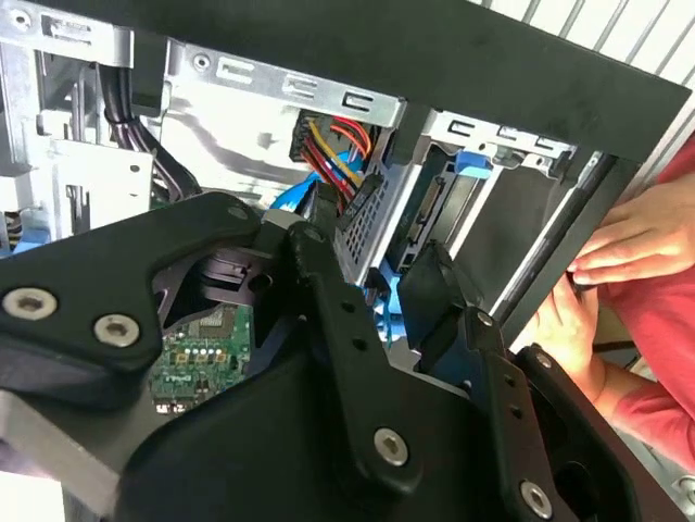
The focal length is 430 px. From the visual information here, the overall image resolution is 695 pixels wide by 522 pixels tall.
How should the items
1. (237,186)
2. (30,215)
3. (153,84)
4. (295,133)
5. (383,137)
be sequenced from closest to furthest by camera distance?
1. (153,84)
2. (30,215)
3. (295,133)
4. (383,137)
5. (237,186)

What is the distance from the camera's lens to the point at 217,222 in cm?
10.0

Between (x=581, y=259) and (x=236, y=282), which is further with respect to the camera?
(x=581, y=259)

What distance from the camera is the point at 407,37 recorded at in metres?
0.145

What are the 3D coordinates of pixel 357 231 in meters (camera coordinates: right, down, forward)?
(0.008, -0.017, 0.268)

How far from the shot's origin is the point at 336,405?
0.068 meters

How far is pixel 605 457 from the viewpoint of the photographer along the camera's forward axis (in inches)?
3.45

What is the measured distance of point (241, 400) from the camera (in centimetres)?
6.7

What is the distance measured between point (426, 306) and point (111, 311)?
0.095 m

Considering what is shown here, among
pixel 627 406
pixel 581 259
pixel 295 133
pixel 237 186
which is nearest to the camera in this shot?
pixel 295 133

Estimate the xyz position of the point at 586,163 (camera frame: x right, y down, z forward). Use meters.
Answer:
(0.116, -0.046, 0.206)

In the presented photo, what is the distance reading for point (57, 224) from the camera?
163mm

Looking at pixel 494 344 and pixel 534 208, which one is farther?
pixel 534 208

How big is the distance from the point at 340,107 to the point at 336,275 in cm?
8.3

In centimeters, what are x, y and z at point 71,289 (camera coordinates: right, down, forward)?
(-4.2, 0.5, 6.6)

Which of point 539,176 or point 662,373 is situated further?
point 662,373

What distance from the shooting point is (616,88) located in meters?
0.179

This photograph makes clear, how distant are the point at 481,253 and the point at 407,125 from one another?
0.158 m

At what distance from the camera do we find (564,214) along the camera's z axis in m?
0.225

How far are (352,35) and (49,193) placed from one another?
121mm

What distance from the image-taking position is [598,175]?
8.31 inches

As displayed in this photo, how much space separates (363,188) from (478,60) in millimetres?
62

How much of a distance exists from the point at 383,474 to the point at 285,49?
5.02 inches
